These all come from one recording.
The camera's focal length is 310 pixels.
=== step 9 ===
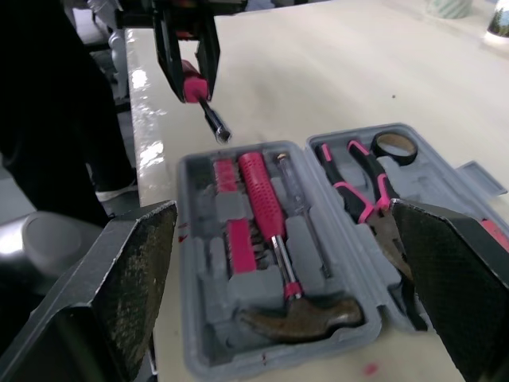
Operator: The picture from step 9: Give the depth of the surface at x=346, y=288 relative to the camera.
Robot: 8.2 inches.
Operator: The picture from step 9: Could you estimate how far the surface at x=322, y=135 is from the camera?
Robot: 12.1 inches.
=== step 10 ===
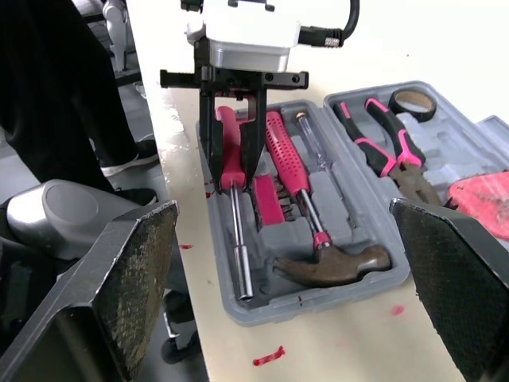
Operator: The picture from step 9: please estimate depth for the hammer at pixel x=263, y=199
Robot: 10.1 inches.
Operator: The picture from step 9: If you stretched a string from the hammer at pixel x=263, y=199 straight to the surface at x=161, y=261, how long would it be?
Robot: 6.8 inches.
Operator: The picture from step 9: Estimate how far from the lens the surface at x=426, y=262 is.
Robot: 3.2 inches.
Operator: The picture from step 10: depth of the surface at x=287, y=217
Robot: 9.0 inches.
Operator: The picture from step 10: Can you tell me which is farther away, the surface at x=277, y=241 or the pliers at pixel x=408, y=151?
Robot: The pliers at pixel x=408, y=151.
